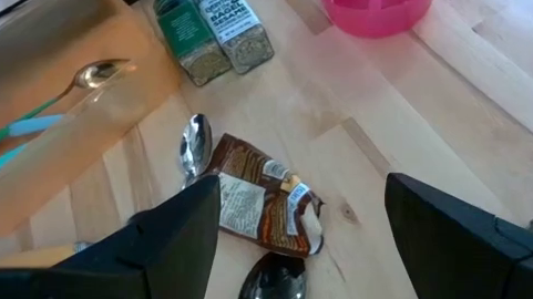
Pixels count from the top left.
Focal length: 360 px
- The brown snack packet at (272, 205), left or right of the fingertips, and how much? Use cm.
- left: 1.4 cm
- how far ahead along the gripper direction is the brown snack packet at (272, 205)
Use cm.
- 13.2 cm
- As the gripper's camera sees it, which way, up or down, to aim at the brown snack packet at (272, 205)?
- down
